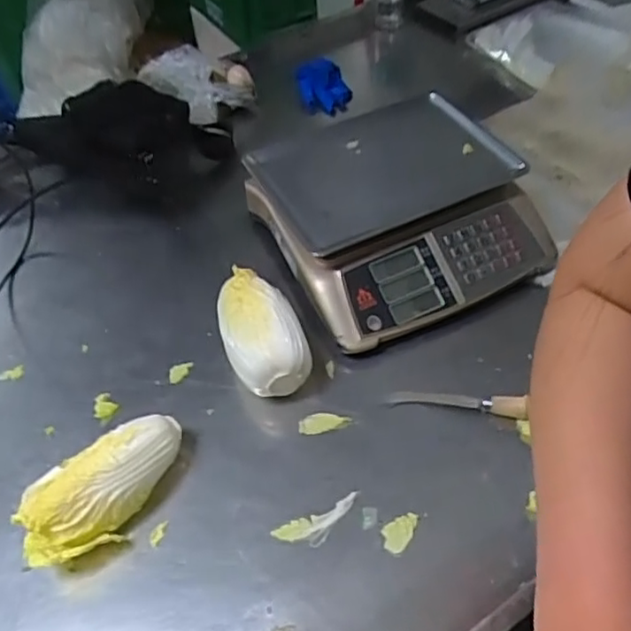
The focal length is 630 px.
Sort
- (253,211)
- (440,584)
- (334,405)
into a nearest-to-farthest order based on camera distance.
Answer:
1. (440,584)
2. (334,405)
3. (253,211)

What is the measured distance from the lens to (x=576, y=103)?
0.91 m

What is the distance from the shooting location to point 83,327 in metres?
0.82

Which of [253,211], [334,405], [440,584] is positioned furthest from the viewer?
[253,211]

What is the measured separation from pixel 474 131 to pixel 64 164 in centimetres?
55.9

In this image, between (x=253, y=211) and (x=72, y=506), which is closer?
(x=72, y=506)

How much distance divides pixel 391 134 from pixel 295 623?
0.58m

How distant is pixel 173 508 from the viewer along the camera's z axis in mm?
681

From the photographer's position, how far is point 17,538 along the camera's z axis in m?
0.66

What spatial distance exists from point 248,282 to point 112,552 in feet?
1.07

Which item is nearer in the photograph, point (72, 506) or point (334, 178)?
point (72, 506)

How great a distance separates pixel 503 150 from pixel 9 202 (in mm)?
692

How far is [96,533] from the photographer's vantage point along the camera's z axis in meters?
0.64

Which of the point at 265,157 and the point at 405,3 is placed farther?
the point at 405,3

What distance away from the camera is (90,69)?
3.605 feet

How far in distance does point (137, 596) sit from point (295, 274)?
1.330 ft

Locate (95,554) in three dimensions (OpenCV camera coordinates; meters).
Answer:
(-0.224, 0.243, 0.638)

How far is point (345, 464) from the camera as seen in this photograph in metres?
0.69

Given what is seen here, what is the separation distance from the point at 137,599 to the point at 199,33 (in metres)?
0.89

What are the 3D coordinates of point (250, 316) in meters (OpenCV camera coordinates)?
(-0.076, 0.001, 0.725)

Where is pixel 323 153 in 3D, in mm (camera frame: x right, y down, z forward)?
(10, -208, 806)

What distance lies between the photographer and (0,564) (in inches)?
25.56

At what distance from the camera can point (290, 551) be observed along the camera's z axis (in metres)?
0.64
